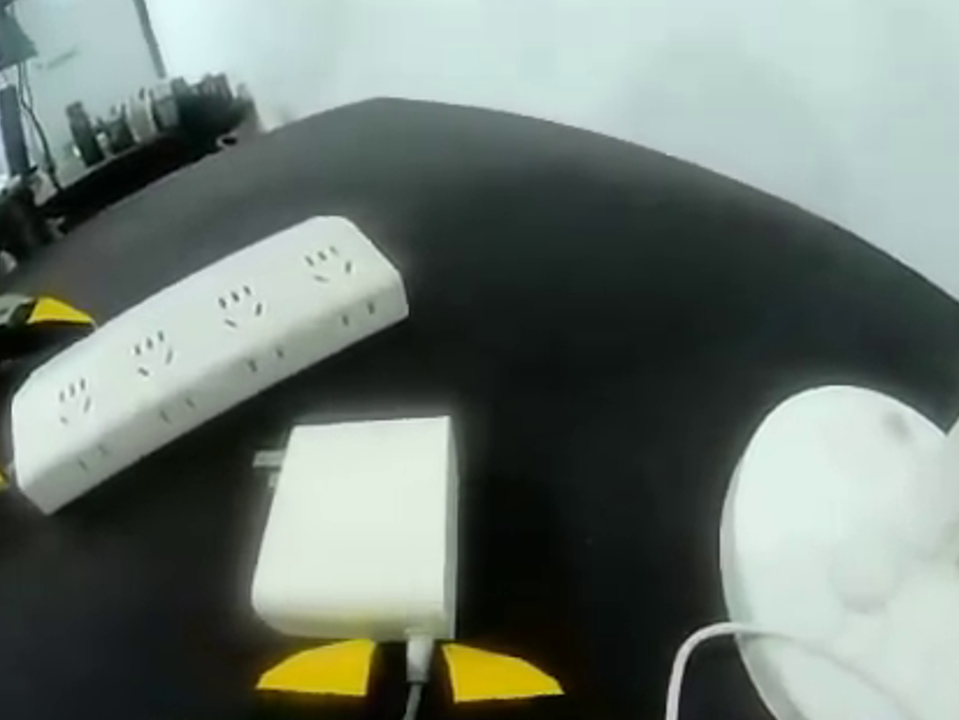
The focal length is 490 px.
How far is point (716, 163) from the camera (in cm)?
33.5
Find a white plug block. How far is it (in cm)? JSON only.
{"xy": [356, 560], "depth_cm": 12.0}
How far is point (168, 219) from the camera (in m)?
0.423
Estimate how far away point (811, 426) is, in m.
0.137
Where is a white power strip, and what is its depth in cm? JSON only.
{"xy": [309, 289], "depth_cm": 20.8}
